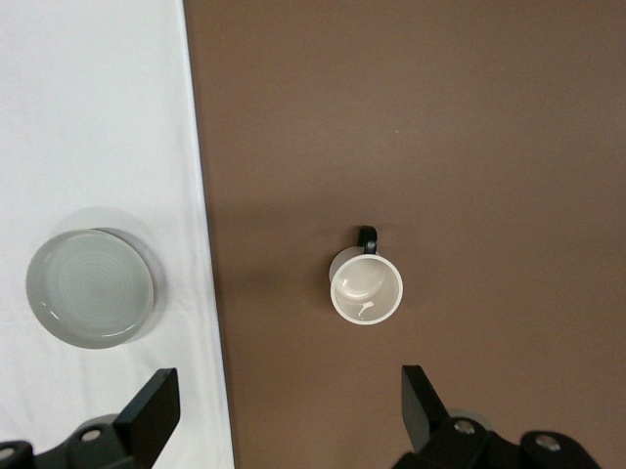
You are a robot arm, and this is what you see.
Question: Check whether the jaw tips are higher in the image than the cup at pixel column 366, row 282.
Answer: No.

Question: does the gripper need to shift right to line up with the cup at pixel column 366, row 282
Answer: yes

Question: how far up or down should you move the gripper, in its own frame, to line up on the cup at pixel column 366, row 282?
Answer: For the arm to point straight at the cup at pixel column 366, row 282, its up/down shift in the gripper's frame is 6.0 centimeters down.

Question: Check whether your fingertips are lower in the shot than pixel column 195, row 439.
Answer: No.

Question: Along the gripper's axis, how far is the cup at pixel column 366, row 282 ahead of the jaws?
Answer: Projected onto the approach axis, the distance from the fingertips to the cup at pixel column 366, row 282 comes to 41.0 centimeters.

